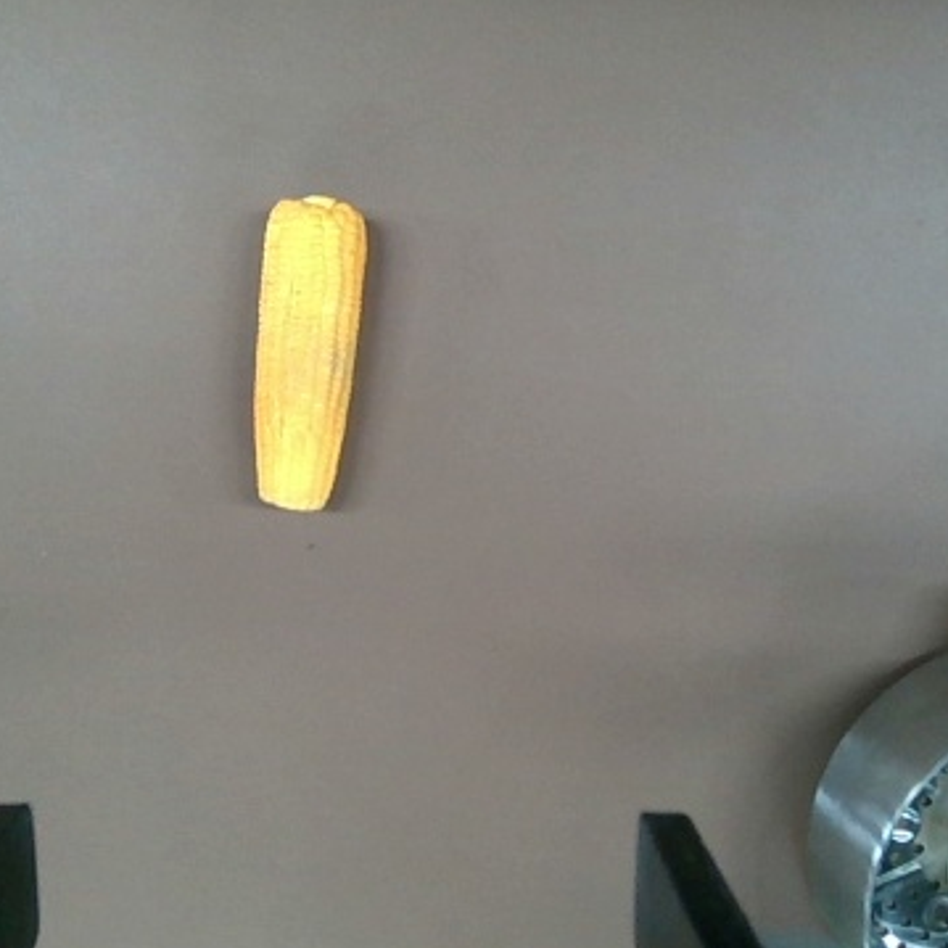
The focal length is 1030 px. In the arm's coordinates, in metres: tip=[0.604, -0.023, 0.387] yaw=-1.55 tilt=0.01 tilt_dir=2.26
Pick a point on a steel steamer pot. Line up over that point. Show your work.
Steel steamer pot: at (883, 817)
Spot straight below the gripper: (392, 486)
Error right in the picture ~ 0.244 m
Error up in the picture ~ -0.161 m
Picture right, in the arm's axes = (cos(yaw), sin(yaw)) = (cos(-1.55), sin(-1.55)) = (0.021, -1.000)
Picture up, in the arm's axes = (-sin(yaw), cos(yaw)) = (1.000, 0.021)
Move = error right * picture right + error up * picture up = 0.244 * (0.021, -1.000) + (-0.161) * (1.000, 0.021) = (-0.156, -0.247) m
Target = tip + move = (0.604, -0.023) + (-0.156, -0.247) = (0.448, -0.270) m
Length of the move = sqrt((-0.156)**2 + (-0.247)**2) = 0.292 m
Lined up already (within 0.02 m)? 0.292 >= 0.02, so no
